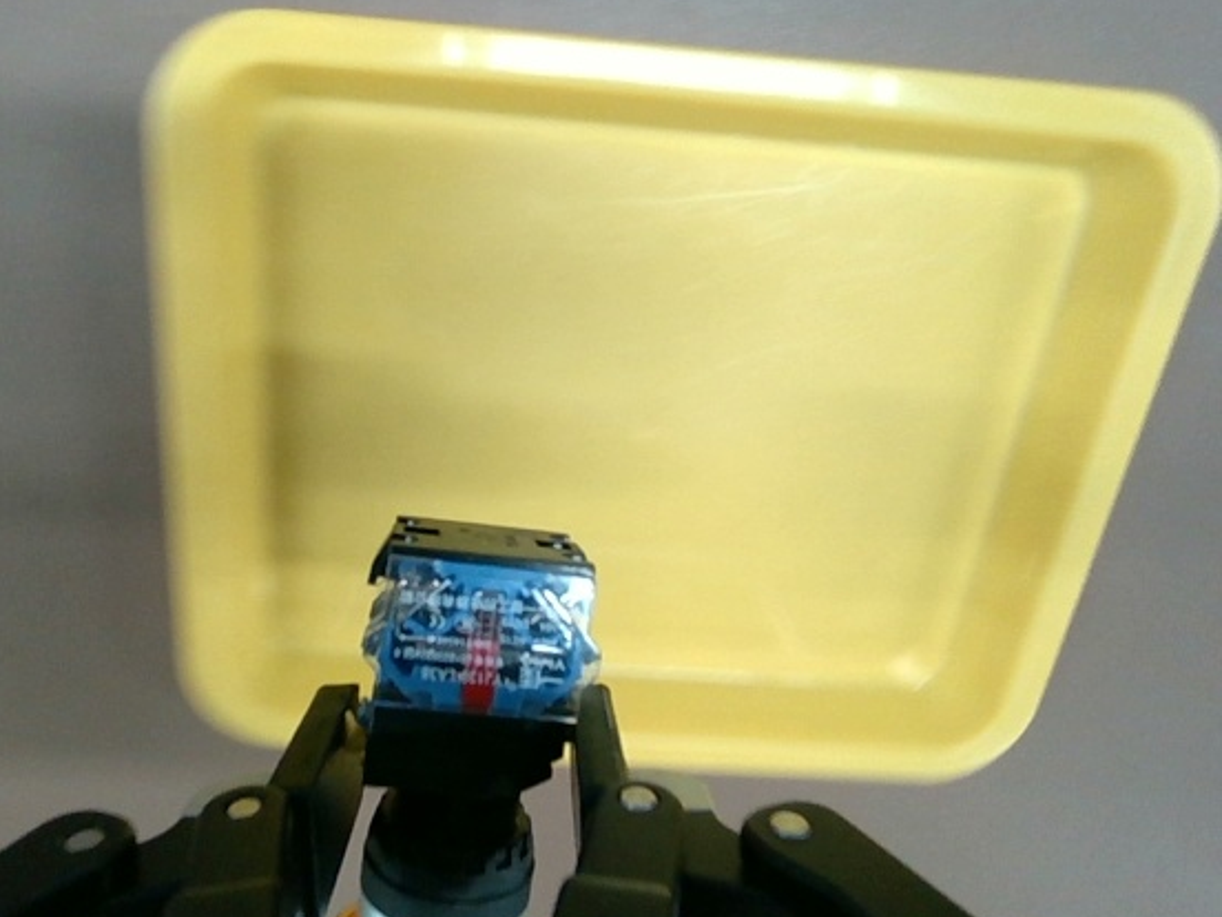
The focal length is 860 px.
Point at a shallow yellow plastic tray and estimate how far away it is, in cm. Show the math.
Pixel: (806, 335)
Endpoints: (160, 366), (1128, 453)
Size in pixels = sqrt((1128 - 160)**2 + (453 - 366)**2) = 972 px
True size ~ 33.5 cm
Depth = focal length * true size / size in pixels = 860 * 33.5 / 972 = 29.6 cm
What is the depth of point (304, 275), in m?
0.297
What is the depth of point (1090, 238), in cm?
29.1
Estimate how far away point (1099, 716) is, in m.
0.372
